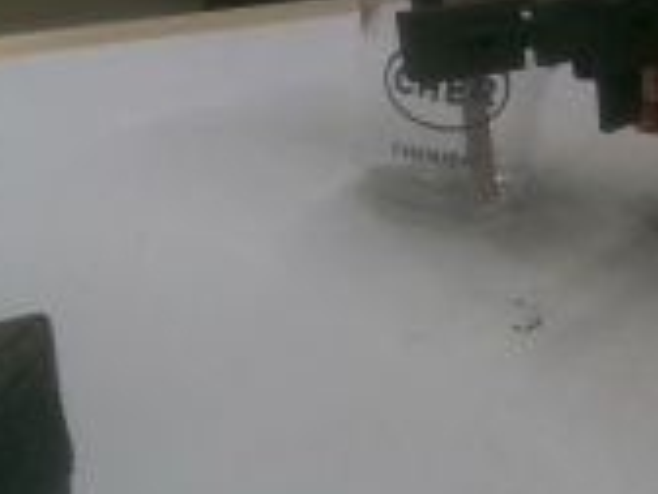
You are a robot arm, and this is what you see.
1. is the camera less than 10 centimetres away from the surface at (150,268)
(1) Yes (2) No
2
2. Say the depth of the surface at (119,111).
(1) 77.3 centimetres (2) 39.4 centimetres
2
3. Determine whether the surface at (354,221) is positioned at a distance of less than 80 centimetres from the camera.
(1) No (2) Yes
2
4. How distant is the surface at (448,41) from the surface at (150,268)?
(1) 11.9 centimetres (2) 16.7 centimetres (3) 8.5 centimetres
1
